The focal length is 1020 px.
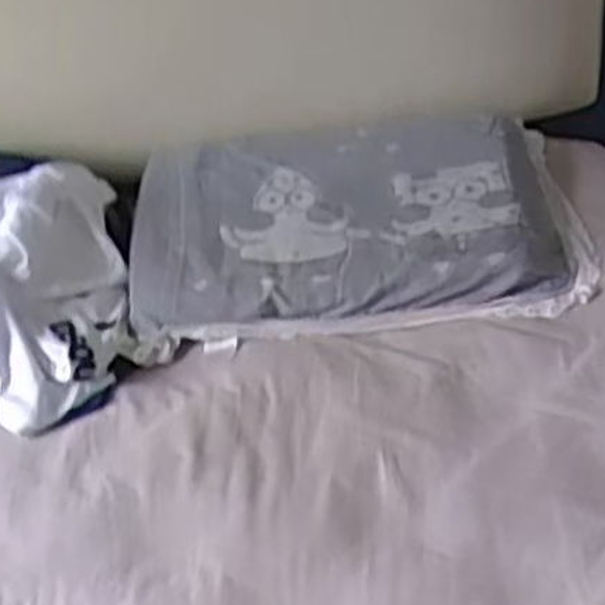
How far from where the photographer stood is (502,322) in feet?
3.844

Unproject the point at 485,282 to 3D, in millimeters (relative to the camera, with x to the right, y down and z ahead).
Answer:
(212, -23, 1173)

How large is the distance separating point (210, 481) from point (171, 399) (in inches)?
6.06

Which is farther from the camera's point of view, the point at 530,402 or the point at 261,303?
the point at 261,303

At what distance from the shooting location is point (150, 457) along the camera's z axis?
1094mm

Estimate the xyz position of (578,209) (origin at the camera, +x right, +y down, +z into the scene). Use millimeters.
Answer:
(349, -118, 1280)

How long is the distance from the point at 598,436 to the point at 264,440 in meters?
0.350

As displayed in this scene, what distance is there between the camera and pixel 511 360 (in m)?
1.120

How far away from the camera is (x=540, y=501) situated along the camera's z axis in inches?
37.74

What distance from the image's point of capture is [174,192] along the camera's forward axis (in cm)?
138.5

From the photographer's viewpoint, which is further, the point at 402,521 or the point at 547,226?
the point at 547,226

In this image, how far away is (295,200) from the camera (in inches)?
52.31

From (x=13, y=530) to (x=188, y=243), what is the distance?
0.419 meters

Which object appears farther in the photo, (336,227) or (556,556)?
(336,227)

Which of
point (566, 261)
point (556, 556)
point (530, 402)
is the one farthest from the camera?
point (566, 261)

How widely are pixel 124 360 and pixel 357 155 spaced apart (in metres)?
0.394

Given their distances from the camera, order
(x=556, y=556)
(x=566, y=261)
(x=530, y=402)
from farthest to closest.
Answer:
(x=566, y=261) → (x=530, y=402) → (x=556, y=556)

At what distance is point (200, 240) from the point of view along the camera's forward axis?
50.86 inches

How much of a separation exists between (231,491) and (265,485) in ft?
0.115

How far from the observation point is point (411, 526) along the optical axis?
0.982 metres

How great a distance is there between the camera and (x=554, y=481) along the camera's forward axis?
972mm

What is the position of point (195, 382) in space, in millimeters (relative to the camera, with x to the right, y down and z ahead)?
(-125, 94, 1196)

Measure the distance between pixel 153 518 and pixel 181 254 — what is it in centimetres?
36.8
